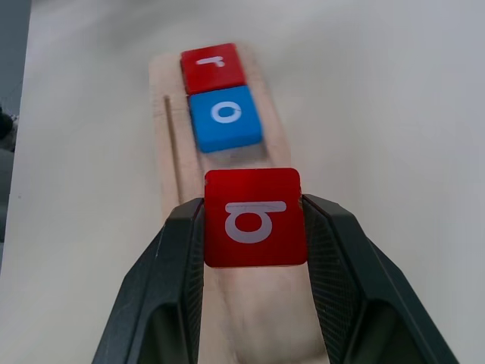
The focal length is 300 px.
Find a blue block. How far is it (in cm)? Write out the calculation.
Pixel: (226, 123)
Endpoints: (193, 124), (257, 113)
Size in pixels = √((257 - 193)² + (124 - 113)²) = 65 px
Real size ≈ 3.0 cm
Distance = focal length × real size / size in pixels = 300 × 3.0 / 65 = 13.8 cm
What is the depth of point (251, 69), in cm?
16.8
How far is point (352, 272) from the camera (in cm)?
6.2
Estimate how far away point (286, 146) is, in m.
0.145
